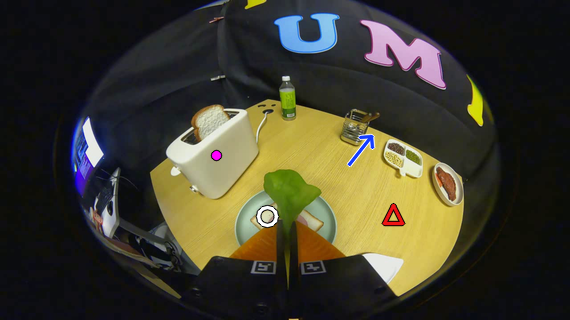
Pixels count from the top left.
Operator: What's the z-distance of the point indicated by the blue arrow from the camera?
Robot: 482 millimeters
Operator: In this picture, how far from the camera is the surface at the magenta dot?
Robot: 279 millimeters
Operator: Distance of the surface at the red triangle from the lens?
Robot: 269 millimeters
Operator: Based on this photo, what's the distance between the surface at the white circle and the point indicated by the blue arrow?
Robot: 477 millimeters
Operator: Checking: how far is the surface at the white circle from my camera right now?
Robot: 269 millimeters
